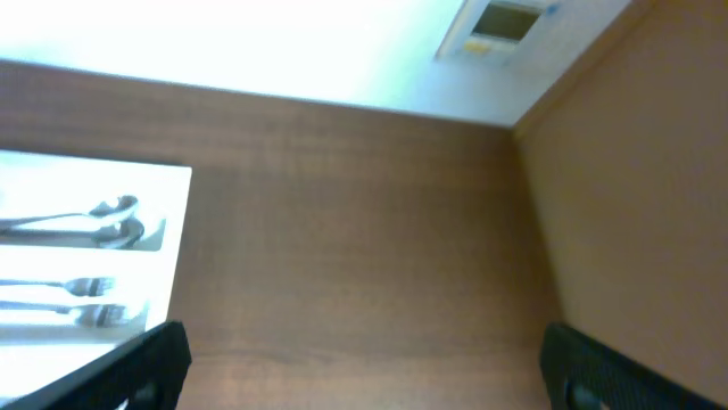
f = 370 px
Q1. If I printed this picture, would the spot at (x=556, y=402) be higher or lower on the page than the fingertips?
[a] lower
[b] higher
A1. a

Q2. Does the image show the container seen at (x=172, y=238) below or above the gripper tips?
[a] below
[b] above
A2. b

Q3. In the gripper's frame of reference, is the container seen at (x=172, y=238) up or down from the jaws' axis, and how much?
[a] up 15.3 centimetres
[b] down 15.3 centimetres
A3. b

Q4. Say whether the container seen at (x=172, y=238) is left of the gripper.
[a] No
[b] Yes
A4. b

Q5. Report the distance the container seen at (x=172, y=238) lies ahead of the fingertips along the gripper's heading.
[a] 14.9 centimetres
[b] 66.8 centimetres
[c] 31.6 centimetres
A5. c

